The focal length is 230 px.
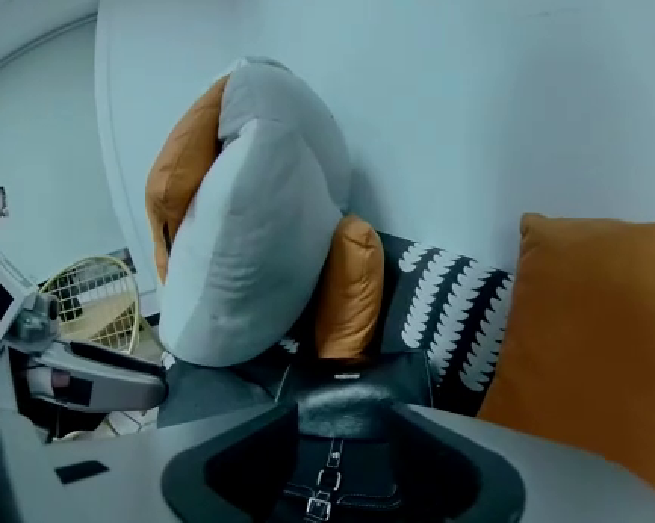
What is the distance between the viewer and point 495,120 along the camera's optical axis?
25.3 cm

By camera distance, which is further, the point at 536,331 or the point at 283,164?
the point at 283,164

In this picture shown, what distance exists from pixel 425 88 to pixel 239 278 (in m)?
0.439

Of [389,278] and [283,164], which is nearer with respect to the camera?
[283,164]

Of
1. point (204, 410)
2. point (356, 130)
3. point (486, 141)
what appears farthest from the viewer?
point (356, 130)

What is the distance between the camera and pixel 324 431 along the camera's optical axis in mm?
249

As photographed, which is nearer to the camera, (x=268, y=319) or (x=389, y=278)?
(x=268, y=319)

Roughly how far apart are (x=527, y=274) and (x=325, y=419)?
29.9cm

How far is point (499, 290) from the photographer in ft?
0.867

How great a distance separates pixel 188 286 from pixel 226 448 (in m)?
0.325

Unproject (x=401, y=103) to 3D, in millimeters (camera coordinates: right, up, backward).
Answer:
(139, 312, -397)

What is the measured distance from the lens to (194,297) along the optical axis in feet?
1.057

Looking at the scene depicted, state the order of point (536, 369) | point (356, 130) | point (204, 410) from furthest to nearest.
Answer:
point (356, 130) → point (204, 410) → point (536, 369)

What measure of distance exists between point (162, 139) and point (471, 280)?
177.4 centimetres

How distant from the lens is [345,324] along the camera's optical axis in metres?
0.425

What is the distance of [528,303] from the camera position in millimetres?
167

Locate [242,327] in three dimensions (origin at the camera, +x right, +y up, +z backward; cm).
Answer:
(-13.9, -10.5, -35.2)

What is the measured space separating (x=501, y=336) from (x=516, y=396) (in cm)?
12.5

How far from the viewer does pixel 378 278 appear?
40.5cm

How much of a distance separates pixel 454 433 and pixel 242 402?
0.484 meters

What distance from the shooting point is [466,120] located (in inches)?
11.52

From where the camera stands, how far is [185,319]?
339 mm

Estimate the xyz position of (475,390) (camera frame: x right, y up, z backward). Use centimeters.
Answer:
(21.3, -18.1, -25.9)
